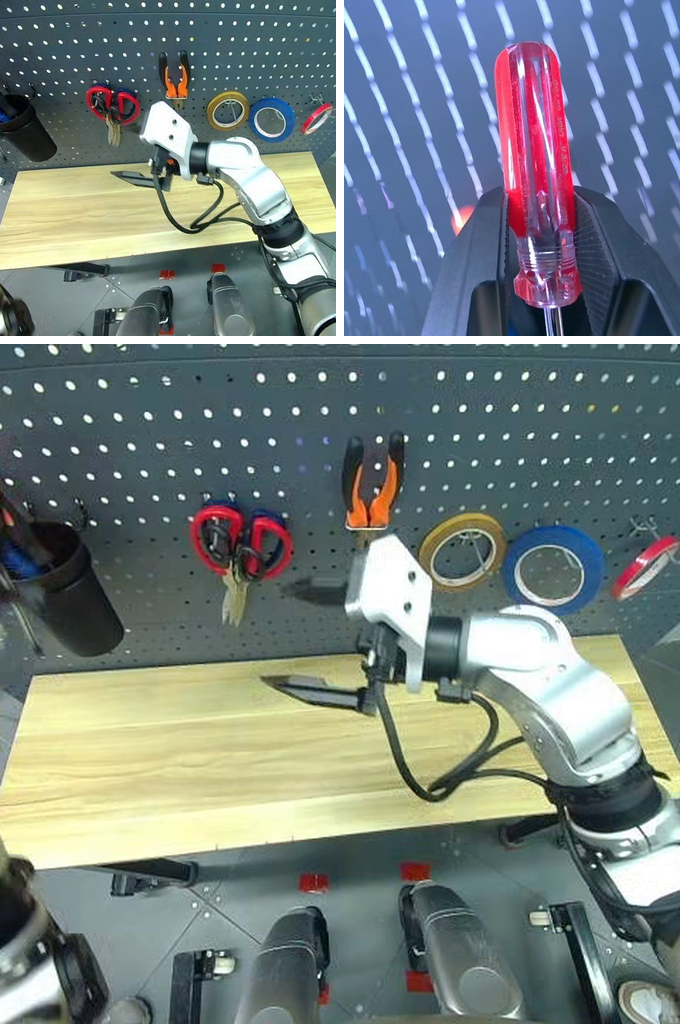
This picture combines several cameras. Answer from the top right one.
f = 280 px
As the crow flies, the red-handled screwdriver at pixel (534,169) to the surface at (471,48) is 4 inches.
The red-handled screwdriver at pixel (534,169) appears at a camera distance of 3 inches.
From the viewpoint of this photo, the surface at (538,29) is 6 inches away.
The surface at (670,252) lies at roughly 6 inches from the camera.
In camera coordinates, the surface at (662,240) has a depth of 6 inches.
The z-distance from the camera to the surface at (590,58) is 6 inches.
